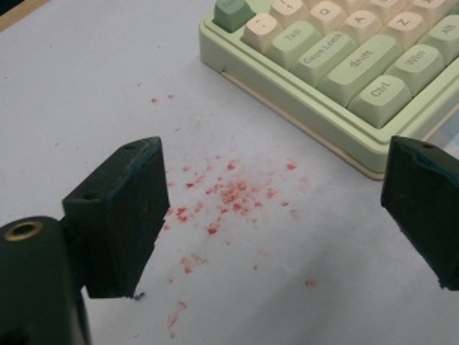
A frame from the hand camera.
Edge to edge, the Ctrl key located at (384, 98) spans 2 centimetres.
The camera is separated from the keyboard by 15 centimetres.
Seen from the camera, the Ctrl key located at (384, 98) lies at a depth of 14 centimetres.
